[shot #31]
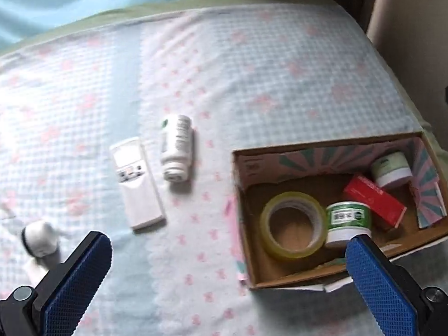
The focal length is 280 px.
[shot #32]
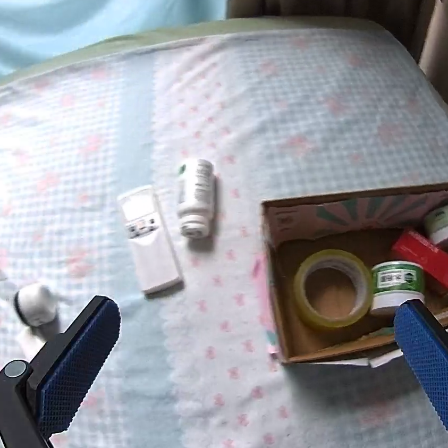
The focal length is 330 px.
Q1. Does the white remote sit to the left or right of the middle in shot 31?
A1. left

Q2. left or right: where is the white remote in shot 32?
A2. left

